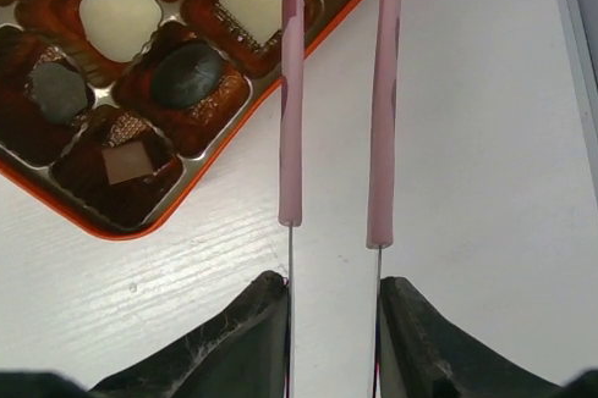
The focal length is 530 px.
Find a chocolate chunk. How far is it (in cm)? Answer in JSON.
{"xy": [188, 72], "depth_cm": 23.0}
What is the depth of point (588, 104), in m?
0.287
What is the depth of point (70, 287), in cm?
28.6
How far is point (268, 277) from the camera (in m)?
0.130
